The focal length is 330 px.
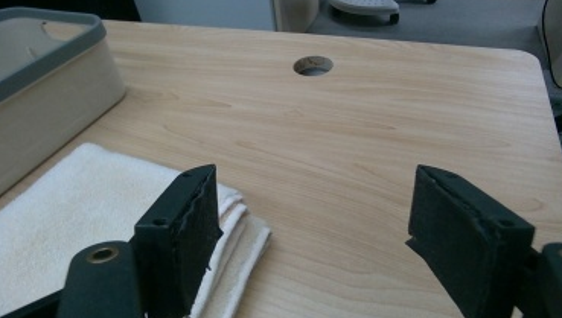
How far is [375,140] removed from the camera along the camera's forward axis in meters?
0.304

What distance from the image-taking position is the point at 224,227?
0.659 feet

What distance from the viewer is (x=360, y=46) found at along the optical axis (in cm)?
43.7

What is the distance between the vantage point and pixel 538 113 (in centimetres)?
30.6

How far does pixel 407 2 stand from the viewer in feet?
6.362

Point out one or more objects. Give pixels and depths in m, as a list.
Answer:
- table (390, 166): 0.278 m
- bin (32, 98): 0.306 m
- towel (63, 212): 0.212 m

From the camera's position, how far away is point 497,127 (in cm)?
29.9

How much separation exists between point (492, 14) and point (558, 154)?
6.098ft

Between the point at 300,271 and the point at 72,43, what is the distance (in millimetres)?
306

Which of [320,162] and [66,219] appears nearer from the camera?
[66,219]

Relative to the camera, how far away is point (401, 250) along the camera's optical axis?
0.732ft

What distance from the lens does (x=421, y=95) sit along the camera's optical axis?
345 millimetres

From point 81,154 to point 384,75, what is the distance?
0.312m

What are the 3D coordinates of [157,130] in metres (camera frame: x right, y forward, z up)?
(-0.130, 0.353, 0.031)

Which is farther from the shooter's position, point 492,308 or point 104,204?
point 104,204

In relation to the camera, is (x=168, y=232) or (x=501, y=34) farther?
(x=501, y=34)

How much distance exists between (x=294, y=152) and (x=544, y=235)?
0.195 meters

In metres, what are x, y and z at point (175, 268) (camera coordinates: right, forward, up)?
(-0.022, 0.070, -0.023)
